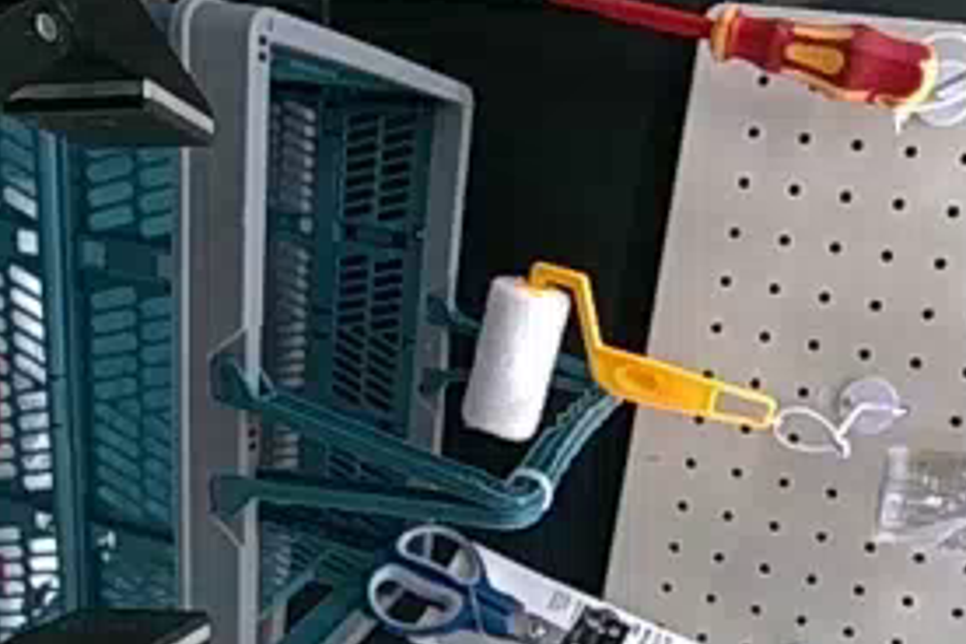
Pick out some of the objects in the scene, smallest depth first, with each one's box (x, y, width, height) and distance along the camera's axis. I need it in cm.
- yellow paint roller: [462, 262, 315, 179], 38.3 cm
- white plastic hook: [774, 378, 132, 80], 44.2 cm

